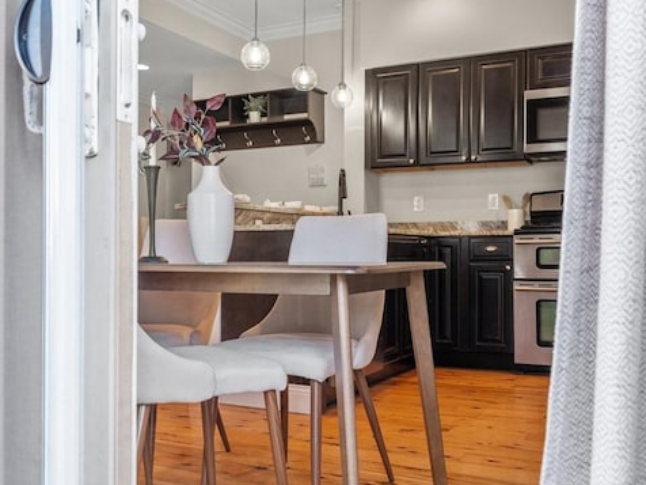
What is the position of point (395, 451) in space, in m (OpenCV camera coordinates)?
(0.29, 0.83, 2.67)

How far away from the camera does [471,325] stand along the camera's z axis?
486 centimetres

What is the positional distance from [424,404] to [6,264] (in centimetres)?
163

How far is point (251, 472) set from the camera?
7.95 feet

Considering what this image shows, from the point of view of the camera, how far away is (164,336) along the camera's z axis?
2530 mm

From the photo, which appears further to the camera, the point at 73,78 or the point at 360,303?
the point at 360,303

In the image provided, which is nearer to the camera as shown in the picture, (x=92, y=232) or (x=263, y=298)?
(x=92, y=232)

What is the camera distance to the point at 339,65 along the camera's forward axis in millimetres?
5900

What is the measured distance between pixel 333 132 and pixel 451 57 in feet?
4.27

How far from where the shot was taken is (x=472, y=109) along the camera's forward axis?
200 inches

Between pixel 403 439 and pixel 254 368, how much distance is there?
132 cm

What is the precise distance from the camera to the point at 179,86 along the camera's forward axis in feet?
24.3

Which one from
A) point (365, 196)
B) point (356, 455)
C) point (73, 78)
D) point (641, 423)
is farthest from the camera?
point (365, 196)

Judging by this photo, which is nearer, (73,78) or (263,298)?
(73,78)

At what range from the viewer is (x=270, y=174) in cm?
639

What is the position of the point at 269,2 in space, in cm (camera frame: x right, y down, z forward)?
(-45, -202, 569)

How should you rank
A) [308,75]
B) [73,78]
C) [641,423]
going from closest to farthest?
[641,423] < [73,78] < [308,75]

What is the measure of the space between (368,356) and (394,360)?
7.32 feet

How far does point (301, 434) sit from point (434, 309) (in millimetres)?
2205

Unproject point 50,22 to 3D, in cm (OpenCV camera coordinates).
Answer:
(-26, -21, 65)

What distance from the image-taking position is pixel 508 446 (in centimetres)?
277

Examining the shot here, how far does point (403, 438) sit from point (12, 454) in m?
2.40

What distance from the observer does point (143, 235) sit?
2941mm
